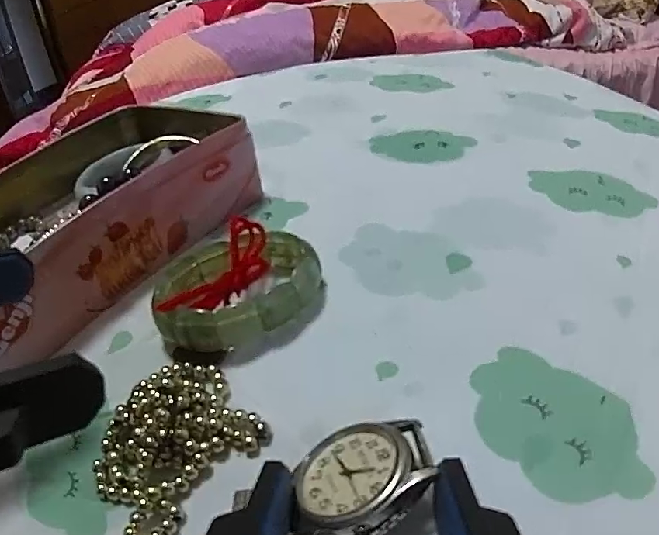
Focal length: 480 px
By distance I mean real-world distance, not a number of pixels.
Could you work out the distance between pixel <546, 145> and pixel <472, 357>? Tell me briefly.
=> It's about 17.8cm.
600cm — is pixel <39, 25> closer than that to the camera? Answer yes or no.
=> Yes.
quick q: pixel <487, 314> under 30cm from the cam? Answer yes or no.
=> Yes.
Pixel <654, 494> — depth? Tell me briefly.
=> 9.7cm, roughly.
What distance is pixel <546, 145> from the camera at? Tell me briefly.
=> Approximately 26.6cm.
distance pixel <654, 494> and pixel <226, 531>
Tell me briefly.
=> 11.3cm
